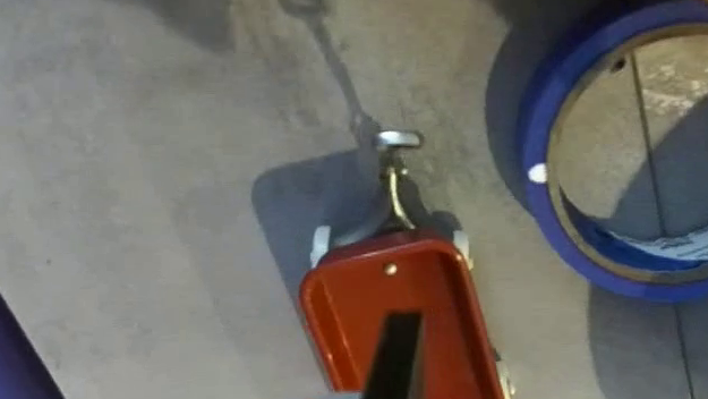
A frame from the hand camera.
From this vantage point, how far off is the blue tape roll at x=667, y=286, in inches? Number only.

10.0

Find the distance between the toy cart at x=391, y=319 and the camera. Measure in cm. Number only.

15.1

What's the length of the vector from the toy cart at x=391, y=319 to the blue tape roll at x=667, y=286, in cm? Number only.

13.8

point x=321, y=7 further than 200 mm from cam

yes

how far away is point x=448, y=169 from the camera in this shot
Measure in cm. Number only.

27.1

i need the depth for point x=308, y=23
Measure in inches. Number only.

10.2

